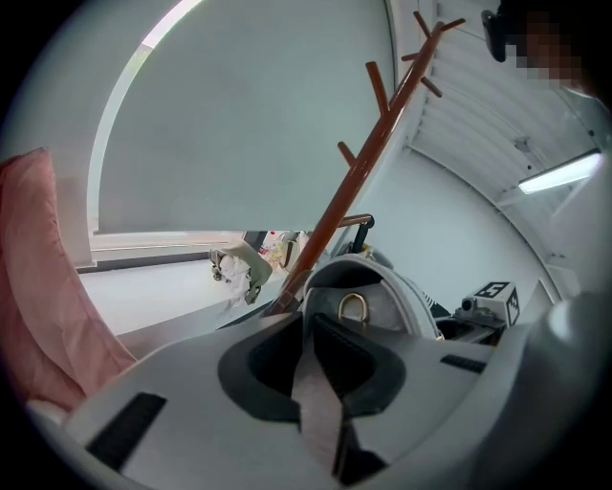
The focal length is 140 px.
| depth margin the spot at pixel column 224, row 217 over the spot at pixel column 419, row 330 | 20.8 in |
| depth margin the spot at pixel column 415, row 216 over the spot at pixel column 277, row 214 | 46.3 in |
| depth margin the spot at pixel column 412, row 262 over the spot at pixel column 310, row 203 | 38.4 in |
